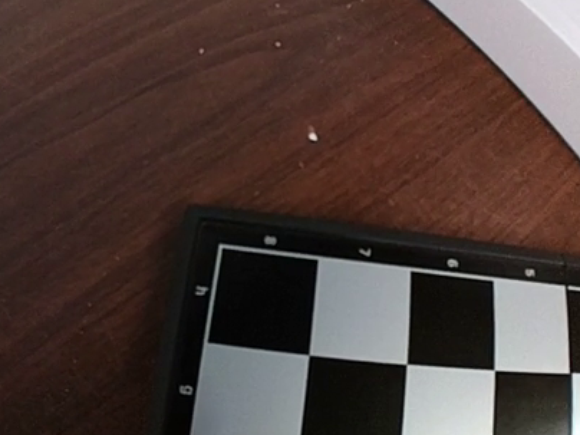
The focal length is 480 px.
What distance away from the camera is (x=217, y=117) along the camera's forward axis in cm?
19.8

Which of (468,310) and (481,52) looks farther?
(481,52)

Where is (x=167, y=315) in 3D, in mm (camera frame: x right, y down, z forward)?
(-39, 31, 147)

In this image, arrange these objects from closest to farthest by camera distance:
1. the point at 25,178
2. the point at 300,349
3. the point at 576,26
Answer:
the point at 300,349
the point at 25,178
the point at 576,26

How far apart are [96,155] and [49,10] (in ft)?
0.347

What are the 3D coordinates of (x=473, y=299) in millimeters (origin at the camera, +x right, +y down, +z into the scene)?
(63, 27, 156)

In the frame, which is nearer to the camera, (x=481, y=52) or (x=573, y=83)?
(x=573, y=83)

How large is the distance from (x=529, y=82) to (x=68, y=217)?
0.708 ft

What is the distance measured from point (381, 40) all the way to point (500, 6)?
61 millimetres

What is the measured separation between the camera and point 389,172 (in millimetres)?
192

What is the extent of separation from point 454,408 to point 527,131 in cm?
13.6

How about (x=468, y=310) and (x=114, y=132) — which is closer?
(x=468, y=310)

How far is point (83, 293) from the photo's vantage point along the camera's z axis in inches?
6.41

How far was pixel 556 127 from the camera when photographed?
0.208m

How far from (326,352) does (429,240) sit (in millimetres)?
54

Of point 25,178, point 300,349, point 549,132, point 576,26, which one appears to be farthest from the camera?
point 576,26

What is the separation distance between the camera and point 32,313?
0.158 meters

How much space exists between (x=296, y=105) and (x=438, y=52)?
8.2cm

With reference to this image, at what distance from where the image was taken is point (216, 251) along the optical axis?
0.156 m

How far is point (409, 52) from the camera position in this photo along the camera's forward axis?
22.2 cm

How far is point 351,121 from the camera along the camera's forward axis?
0.661ft

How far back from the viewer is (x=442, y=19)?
0.772ft

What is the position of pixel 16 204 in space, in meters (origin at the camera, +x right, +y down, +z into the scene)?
(-0.111, -0.006, 0.175)
